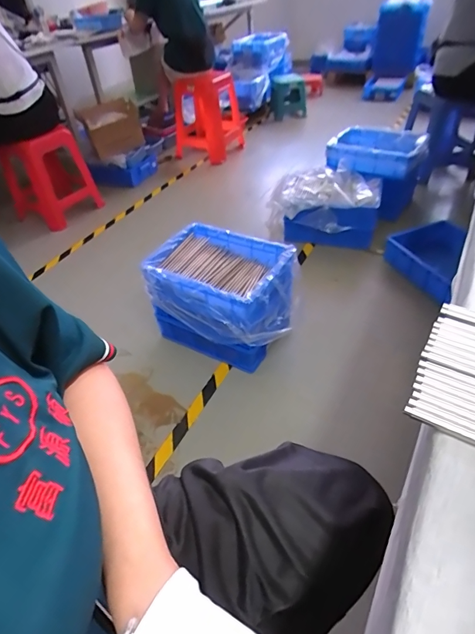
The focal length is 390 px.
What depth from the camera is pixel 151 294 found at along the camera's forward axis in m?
1.210

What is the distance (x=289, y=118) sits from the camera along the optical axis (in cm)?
260.9

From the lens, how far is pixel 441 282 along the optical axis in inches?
52.00

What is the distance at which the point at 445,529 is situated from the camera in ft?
0.740

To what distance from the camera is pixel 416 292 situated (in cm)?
133.5

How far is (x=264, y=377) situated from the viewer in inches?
53.69

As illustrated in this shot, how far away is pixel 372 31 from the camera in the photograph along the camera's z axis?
1843mm

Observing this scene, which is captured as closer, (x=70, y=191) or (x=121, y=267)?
(x=70, y=191)

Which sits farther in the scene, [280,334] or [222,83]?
[222,83]

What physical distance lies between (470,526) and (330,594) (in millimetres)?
236

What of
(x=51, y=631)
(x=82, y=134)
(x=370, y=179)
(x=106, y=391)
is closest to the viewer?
(x=51, y=631)

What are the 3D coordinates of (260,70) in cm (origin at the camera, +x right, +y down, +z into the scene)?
(12.9, -140.2, 221.2)

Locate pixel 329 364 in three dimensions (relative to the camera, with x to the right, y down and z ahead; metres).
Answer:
(0.318, 0.163, 1.338)

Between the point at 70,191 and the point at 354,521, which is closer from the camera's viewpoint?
the point at 354,521

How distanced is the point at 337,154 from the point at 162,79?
1181mm

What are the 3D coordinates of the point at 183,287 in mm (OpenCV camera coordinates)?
(-159, -88, 1152)

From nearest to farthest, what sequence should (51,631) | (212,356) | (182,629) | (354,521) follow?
(51,631) → (182,629) → (354,521) → (212,356)

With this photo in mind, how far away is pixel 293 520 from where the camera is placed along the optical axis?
1.398 ft

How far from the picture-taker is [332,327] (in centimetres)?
140.1

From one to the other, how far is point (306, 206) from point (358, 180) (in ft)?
0.764

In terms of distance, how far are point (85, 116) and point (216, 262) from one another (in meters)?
1.241

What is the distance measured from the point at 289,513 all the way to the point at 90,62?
85.55 inches

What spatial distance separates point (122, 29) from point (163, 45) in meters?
0.192
